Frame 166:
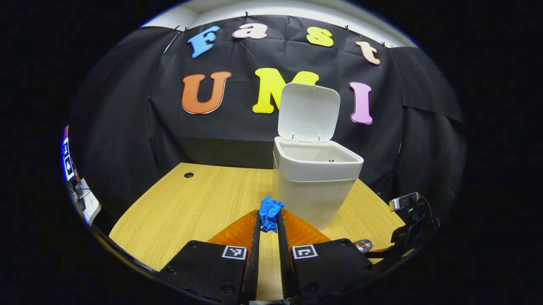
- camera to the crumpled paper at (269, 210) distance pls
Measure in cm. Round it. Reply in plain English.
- From where the picture was taken, the crumpled paper at (269, 210) is about 14 cm away.
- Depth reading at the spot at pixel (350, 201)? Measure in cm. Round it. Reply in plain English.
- In this image, the depth of the spot at pixel (350, 201) is roughly 52 cm.
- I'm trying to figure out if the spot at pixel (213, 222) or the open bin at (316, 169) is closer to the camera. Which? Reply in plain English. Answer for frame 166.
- When the spot at pixel (213, 222) and the open bin at (316, 169) are compared by distance to the camera, the closer is the open bin at (316, 169).
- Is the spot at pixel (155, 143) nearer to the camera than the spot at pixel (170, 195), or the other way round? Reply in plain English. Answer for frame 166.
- Of the spot at pixel (170, 195) and the spot at pixel (155, 143), the shallower in depth is the spot at pixel (170, 195).
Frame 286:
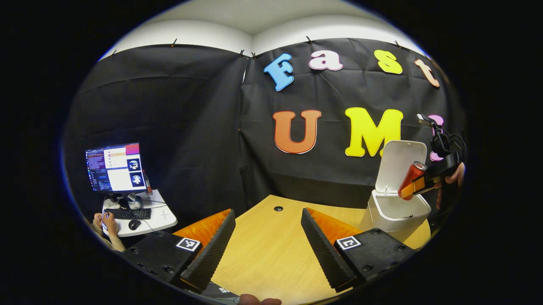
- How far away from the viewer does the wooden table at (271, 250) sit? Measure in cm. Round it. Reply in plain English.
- The picture puts the wooden table at (271, 250) at a depth of 41 cm.
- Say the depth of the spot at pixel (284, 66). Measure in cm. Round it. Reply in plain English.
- The depth at the spot at pixel (284, 66) is 74 cm.
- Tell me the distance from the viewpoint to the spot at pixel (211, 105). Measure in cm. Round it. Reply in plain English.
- The camera's distance to the spot at pixel (211, 105) comes out to 76 cm.
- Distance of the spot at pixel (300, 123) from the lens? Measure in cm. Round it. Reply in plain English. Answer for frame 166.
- Judging by eye, the spot at pixel (300, 123) is 39 cm from the camera.
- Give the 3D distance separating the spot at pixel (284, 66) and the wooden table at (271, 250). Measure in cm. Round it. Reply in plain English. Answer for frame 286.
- Taking depth into account, the spot at pixel (284, 66) and the wooden table at (271, 250) are 116 cm apart.
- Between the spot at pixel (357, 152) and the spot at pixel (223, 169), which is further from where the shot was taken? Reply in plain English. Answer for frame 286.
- Of the pair the spot at pixel (223, 169) and the spot at pixel (357, 152), the one farther out is the spot at pixel (223, 169).
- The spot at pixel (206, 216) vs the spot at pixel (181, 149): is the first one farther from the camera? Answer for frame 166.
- No
